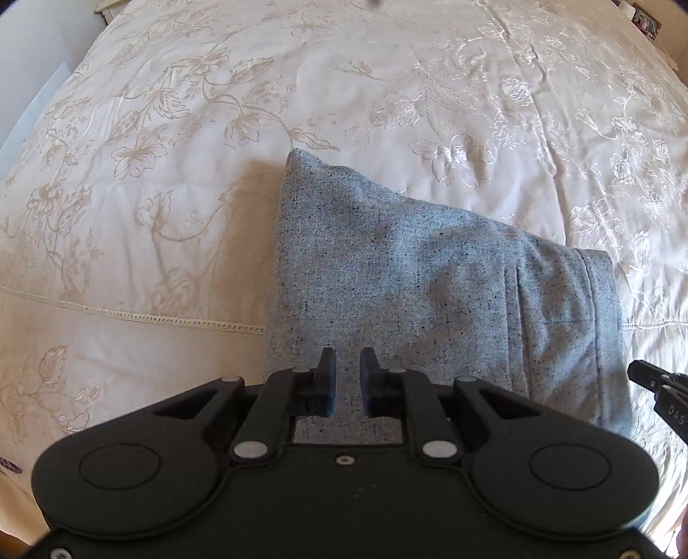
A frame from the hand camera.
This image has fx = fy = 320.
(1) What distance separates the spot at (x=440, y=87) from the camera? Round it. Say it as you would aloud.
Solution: thirty-two centimetres
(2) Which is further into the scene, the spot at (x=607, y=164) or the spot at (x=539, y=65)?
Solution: the spot at (x=539, y=65)
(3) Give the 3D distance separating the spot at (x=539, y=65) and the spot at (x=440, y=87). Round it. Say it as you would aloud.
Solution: twenty-four centimetres
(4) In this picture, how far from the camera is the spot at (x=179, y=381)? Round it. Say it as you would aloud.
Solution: twenty-two centimetres
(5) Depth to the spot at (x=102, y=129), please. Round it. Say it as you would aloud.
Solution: thirty-one centimetres
